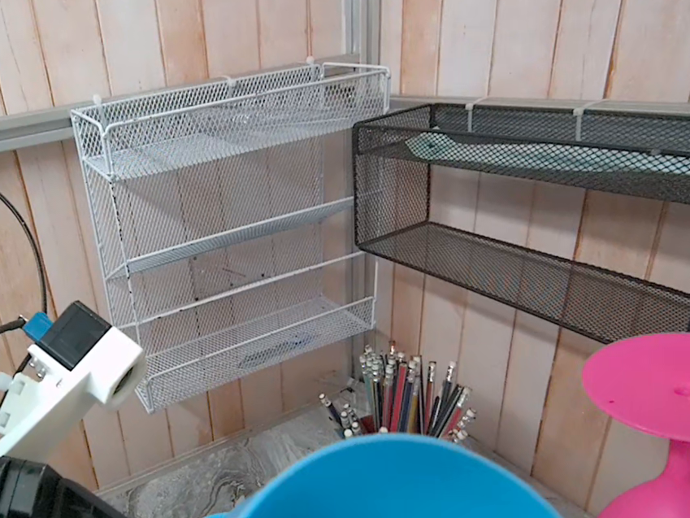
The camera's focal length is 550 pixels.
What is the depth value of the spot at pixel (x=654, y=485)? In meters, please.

0.308 m.

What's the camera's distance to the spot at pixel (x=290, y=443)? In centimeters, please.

73.2 cm.

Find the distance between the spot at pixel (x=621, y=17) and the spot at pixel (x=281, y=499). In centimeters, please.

57.3 cm.

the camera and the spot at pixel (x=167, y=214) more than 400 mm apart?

Yes.

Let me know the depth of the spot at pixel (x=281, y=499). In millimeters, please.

109 mm.

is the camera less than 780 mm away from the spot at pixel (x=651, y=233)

Yes.

